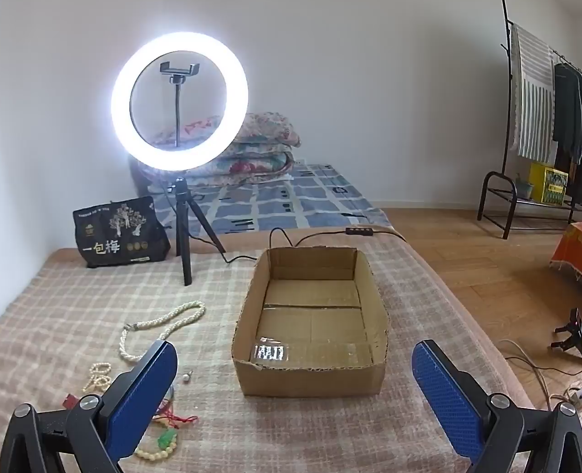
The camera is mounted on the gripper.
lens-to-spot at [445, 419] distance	6.7 centimeters
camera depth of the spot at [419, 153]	170.8 centimeters
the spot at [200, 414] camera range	25.6 centimeters
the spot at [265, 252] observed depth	47.6 centimeters
